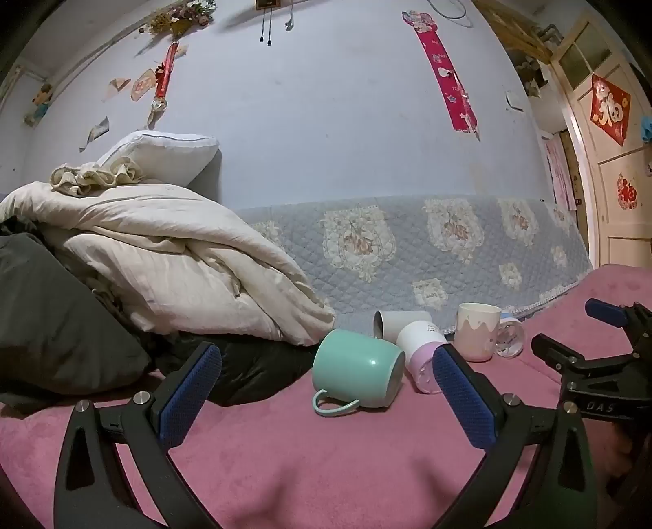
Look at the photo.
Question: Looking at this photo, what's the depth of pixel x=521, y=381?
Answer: Approximately 26 cm

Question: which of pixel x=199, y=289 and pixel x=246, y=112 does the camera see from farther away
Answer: Pixel x=246, y=112

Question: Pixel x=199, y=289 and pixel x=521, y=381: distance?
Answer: Approximately 47 cm

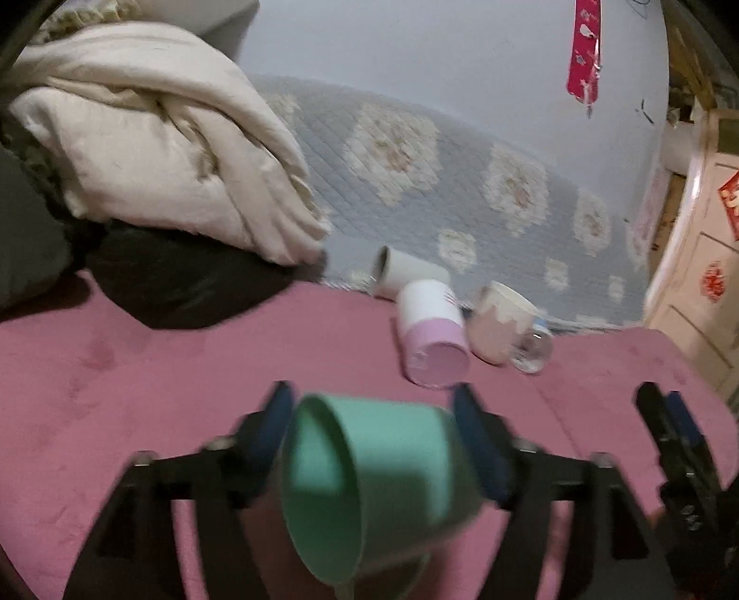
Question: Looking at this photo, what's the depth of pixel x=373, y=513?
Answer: Approximately 7 cm

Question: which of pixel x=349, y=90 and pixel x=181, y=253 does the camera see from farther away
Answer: Pixel x=349, y=90

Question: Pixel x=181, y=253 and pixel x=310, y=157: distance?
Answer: Approximately 35 cm

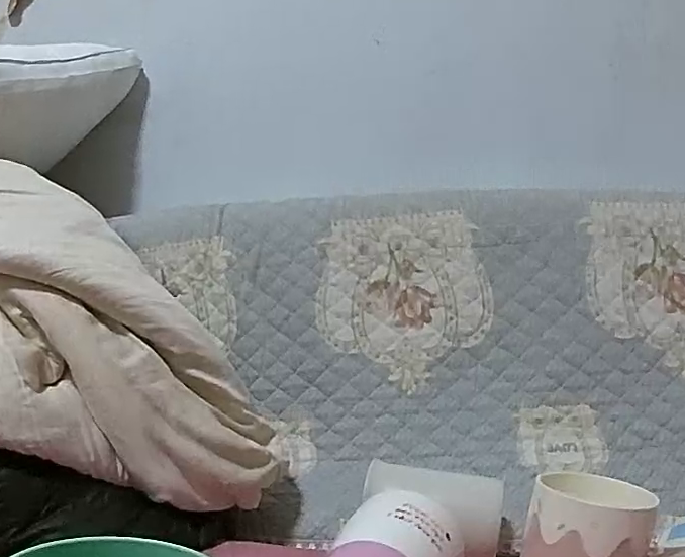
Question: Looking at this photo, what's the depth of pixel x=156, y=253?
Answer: Approximately 76 cm

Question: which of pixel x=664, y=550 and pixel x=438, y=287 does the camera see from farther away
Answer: Pixel x=438, y=287

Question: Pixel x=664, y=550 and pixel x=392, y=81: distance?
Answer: Approximately 65 cm

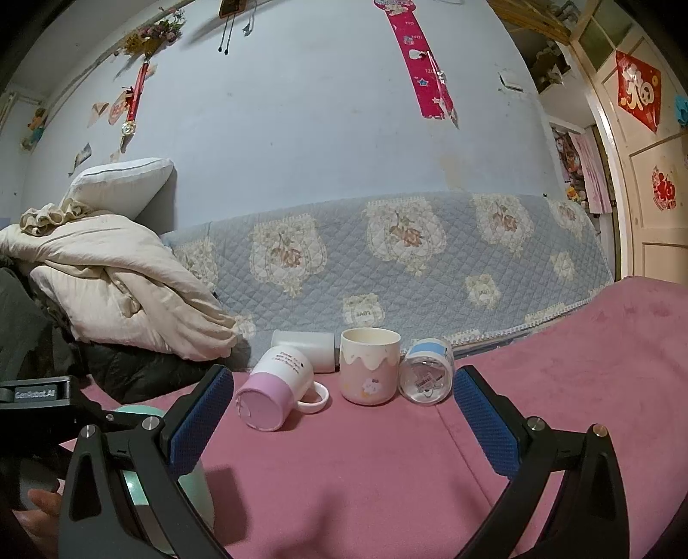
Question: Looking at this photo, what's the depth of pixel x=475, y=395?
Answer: Approximately 9 cm

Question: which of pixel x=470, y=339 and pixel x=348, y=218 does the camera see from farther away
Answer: Pixel x=348, y=218

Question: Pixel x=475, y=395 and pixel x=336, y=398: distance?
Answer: Approximately 29 cm

